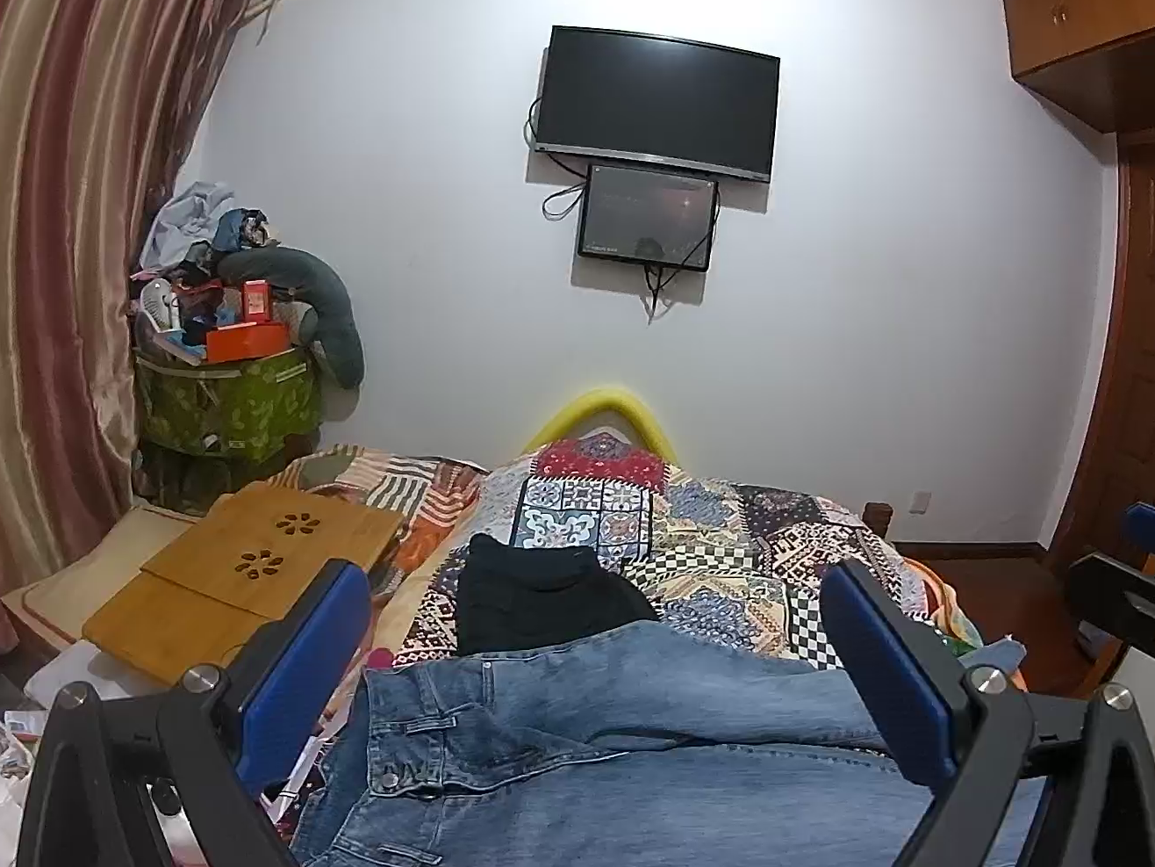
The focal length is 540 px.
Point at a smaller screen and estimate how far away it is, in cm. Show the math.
Location: (649, 217)
Edge pixels: (580, 210), (713, 230)
Apparent size = √((713 − 580)² + (230 − 210)²) = 134 px
True size ≈ 39.8 cm
Distance from the camera = focal length × true size / apparent size = 540 × 39.8 / 134 = 160.4 cm
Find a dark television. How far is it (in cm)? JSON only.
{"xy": [656, 100], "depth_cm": 141.9}
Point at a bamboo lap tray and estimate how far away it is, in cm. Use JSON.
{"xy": [252, 581], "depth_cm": 61.6}
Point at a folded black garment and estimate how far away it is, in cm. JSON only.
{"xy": [545, 594], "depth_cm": 65.5}
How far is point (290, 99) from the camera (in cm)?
146.7
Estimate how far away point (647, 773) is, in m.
0.33
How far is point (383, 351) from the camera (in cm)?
169.8
